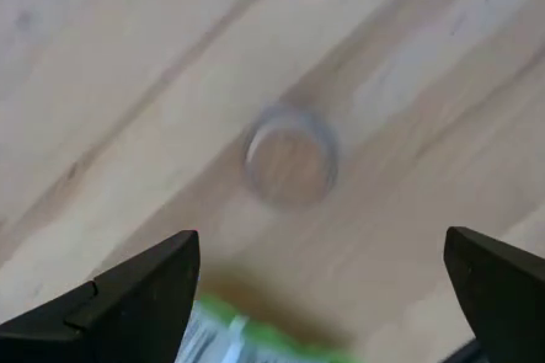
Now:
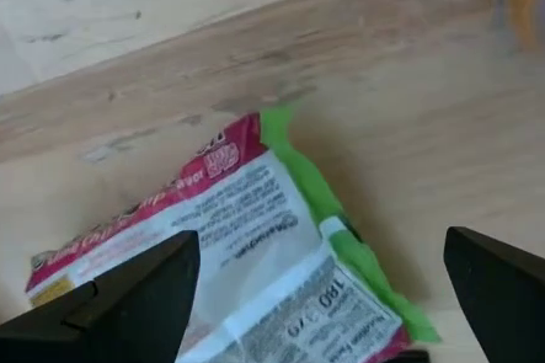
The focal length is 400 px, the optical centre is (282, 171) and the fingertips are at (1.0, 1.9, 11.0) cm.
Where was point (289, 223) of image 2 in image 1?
[211, 337]
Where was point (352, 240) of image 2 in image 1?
[256, 324]
